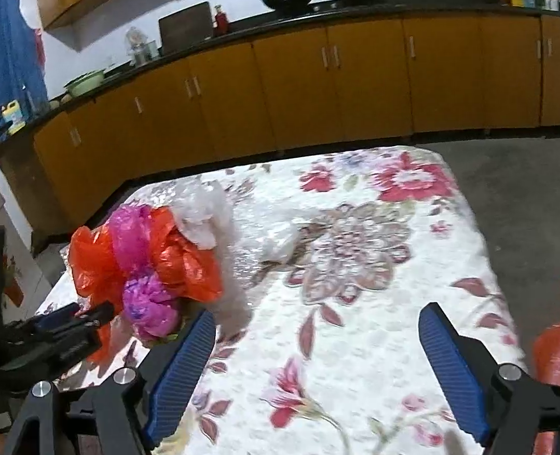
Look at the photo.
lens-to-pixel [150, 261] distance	27 cm
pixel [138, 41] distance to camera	181 cm
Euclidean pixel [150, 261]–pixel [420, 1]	214 cm
